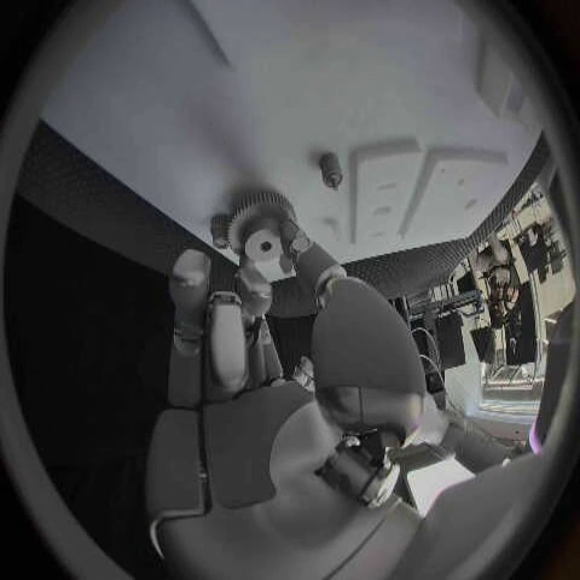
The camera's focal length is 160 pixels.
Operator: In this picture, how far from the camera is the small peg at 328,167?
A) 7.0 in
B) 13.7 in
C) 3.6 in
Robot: C
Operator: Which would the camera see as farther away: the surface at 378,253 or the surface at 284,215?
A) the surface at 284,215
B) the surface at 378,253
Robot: B
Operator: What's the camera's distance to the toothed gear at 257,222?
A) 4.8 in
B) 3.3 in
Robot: A
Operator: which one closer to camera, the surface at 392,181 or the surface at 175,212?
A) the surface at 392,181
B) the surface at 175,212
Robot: A
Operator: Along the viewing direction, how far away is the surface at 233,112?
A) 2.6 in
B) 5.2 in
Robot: A
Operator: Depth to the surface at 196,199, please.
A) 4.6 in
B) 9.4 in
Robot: A
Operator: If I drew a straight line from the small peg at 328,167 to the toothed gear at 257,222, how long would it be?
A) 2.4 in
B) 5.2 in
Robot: A
